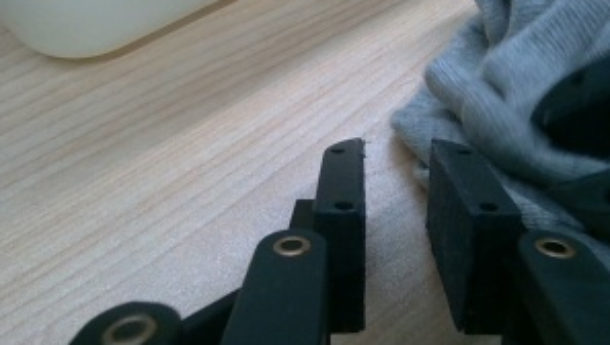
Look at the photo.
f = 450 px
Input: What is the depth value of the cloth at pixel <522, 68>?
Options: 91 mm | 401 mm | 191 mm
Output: 91 mm
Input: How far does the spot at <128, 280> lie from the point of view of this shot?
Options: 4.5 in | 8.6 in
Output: 4.5 in
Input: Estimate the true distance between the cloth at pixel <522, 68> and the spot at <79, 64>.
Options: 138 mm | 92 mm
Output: 138 mm
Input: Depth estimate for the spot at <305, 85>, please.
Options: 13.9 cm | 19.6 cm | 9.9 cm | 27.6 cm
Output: 13.9 cm
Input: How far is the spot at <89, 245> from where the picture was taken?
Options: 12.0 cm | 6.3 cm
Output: 12.0 cm
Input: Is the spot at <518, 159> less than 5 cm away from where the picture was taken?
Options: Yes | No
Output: No
